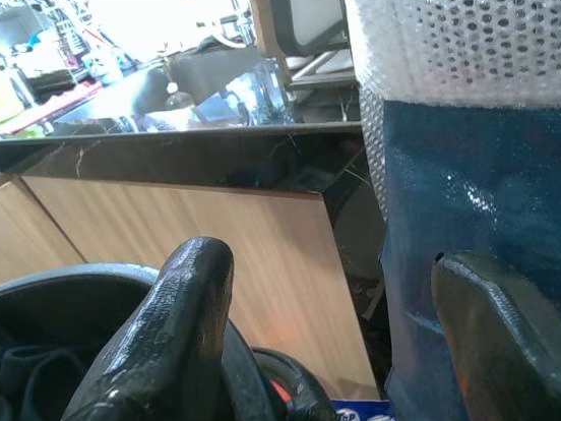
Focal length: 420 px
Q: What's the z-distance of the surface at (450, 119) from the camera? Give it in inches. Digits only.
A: 9.6
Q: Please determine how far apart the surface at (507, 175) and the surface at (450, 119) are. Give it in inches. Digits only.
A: 1.8
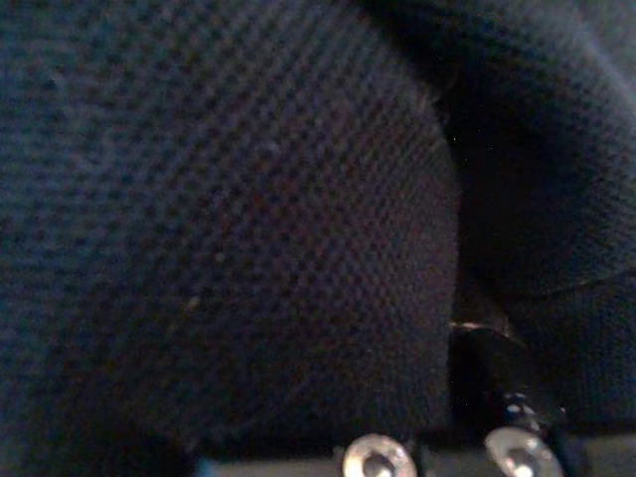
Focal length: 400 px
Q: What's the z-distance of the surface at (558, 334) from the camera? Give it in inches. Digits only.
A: 2.9
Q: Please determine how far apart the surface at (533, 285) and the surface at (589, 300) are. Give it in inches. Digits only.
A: 0.4
